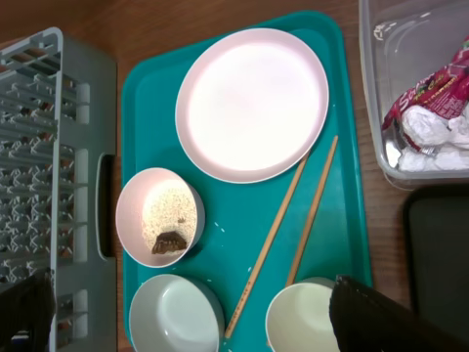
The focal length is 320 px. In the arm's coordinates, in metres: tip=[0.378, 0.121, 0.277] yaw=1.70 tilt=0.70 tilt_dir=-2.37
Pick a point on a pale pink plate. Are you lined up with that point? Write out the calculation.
Pale pink plate: at (253, 93)
Going straight down, the gripper lands at: (309, 233)
Error right in the picture ≈ -0.058 m
Error up in the picture ≈ 0.166 m
Picture right, in the arm's axes = (cos(yaw), sin(yaw)) = (cos(1.70), sin(1.70)) = (-0.129, 0.992)
Picture up, in the arm's axes = (-sin(yaw), cos(yaw)) = (-0.992, -0.129)
Move = error right × picture right + error up × picture up = -0.058 × (-0.129, 0.992) + 0.166 × (-0.992, -0.129) = (-0.157, -0.079) m
Goal = tip + move = (0.378, 0.121) + (-0.157, -0.079) = (0.221, 0.042) m
Length of the move = √((-0.157)² + (-0.079)²) = 0.176 m
Lined up (within 0.02 m)? 0.176 ≥ 0.02, so no
